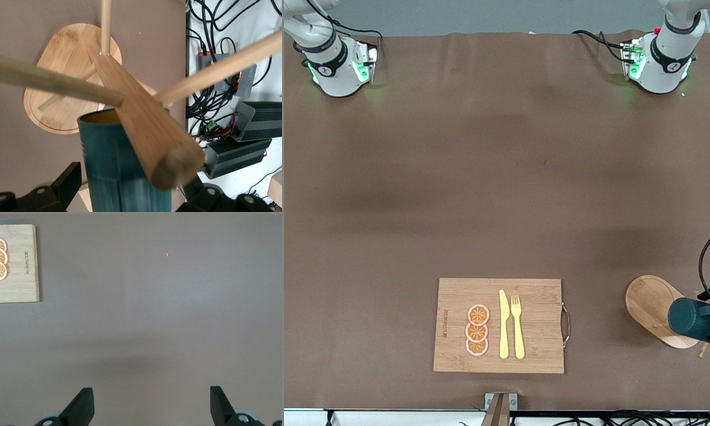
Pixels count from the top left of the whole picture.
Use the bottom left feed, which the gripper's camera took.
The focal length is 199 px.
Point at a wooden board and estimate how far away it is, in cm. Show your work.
Location: (19, 265)
Opposite edges: (20, 224), (20, 302)
Apparent size = 302 − 224 = 78 px
Physical size ≈ 23.9 cm
Distance from the camera = focal length × physical size / apparent size = 199 × 23.9 / 78 = 61.0 cm
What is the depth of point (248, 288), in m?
0.640
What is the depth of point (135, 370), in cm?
65.0
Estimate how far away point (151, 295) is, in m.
0.637
